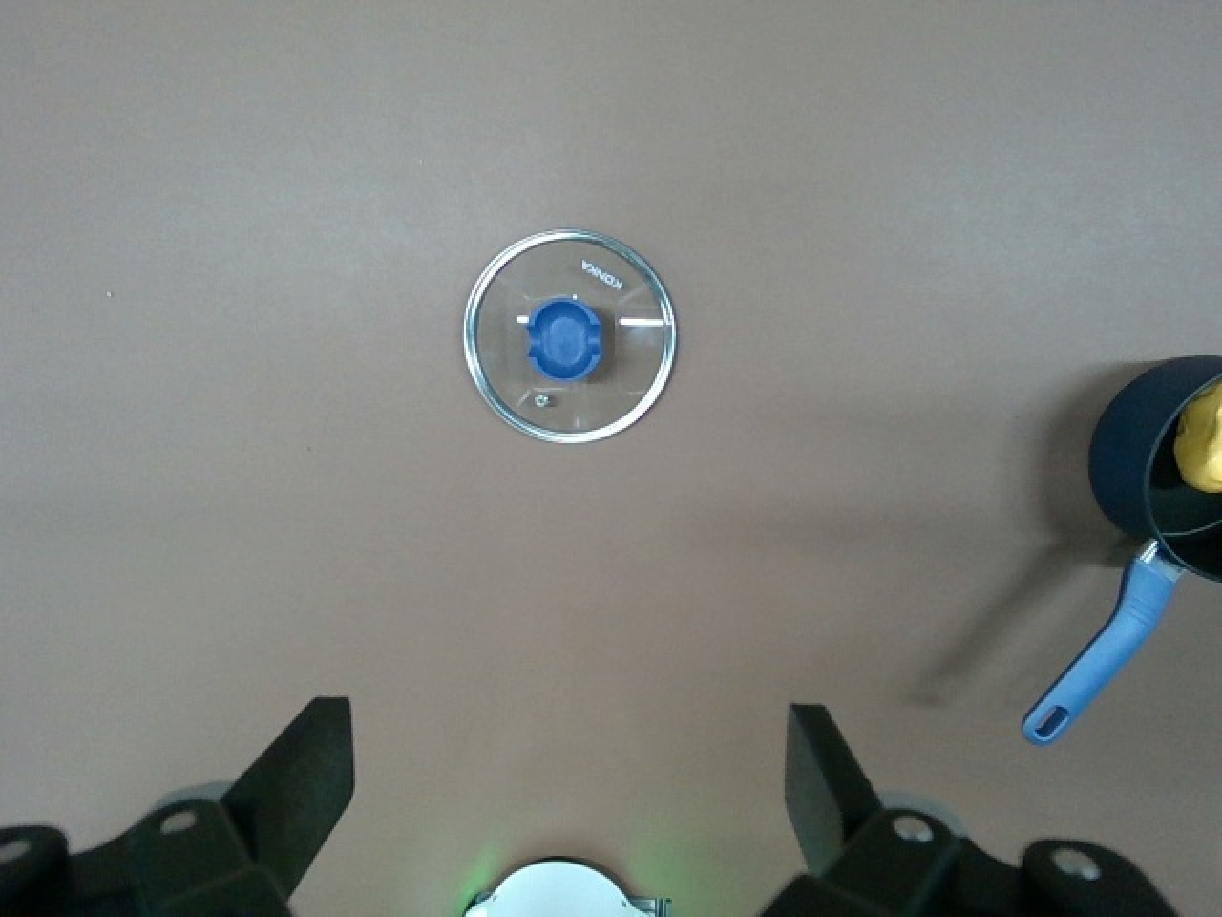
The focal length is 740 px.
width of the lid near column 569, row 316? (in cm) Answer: 17.2
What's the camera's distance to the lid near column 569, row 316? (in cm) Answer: 54.9
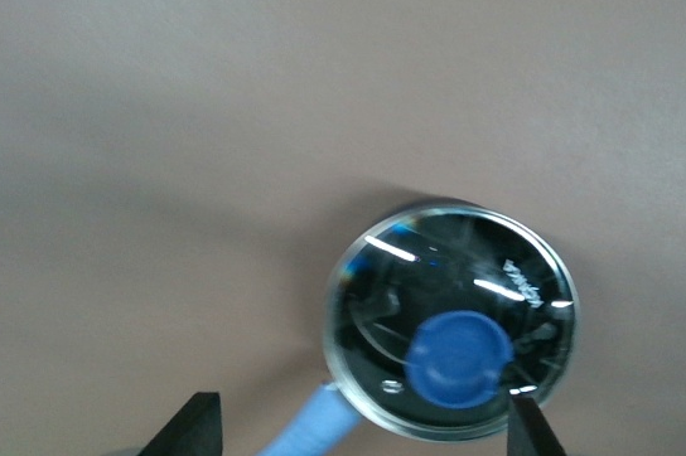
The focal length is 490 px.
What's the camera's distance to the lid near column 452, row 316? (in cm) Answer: 28.4
